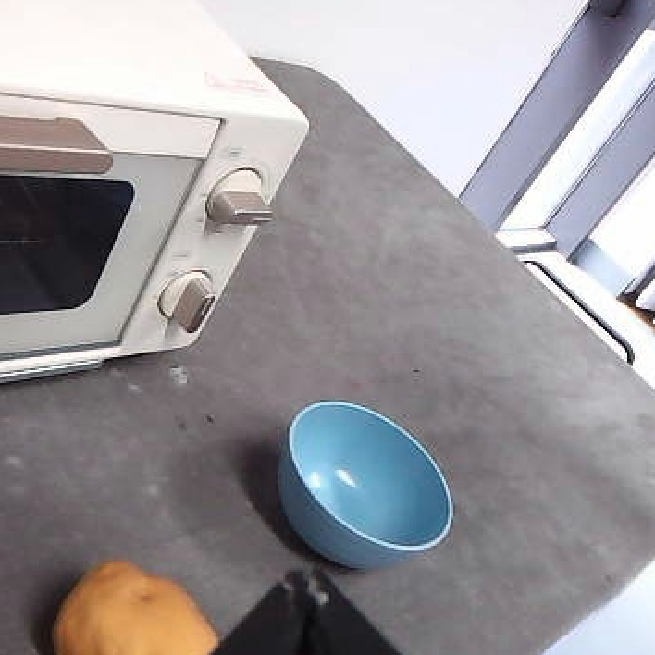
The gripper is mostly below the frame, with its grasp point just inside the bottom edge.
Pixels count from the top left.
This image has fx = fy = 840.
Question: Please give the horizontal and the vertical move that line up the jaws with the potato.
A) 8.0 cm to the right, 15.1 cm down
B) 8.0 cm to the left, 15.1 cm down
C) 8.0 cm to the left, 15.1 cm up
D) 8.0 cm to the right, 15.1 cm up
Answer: B) 8.0 cm to the left, 15.1 cm down

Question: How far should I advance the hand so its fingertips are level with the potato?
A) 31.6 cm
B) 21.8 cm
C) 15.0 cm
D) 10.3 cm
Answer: B) 21.8 cm

